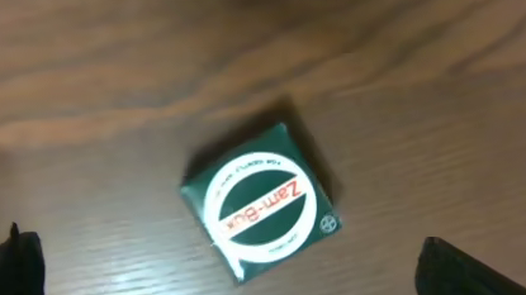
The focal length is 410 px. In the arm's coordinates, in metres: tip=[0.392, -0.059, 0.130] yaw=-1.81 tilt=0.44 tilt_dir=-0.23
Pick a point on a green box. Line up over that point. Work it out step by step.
Green box: pixel (261, 204)
Spot straight below the gripper: (231, 191)
Offset right in the picture ~ 0.015 m
Offset up in the picture ~ -0.007 m
Picture right, in the arm's axes = (cos(yaw), sin(yaw)) = (cos(-1.81), sin(-1.81)) = (-0.237, -0.972)
Picture up, in the arm's axes = (-sin(yaw), cos(yaw)) = (0.972, -0.237)
Move = offset right * picture right + offset up * picture up = 0.015 * (-0.237, -0.972) + (-0.007) * (0.972, -0.237) = (-0.010, -0.013) m
Target = tip + move = (0.392, -0.059) + (-0.010, -0.013) = (0.382, -0.072) m
Distance to move = sqrt((-0.010)**2 + (-0.013)**2) = 0.016 m
Already lined up (within 0.02 m)? 0.016 < 0.02, so yes
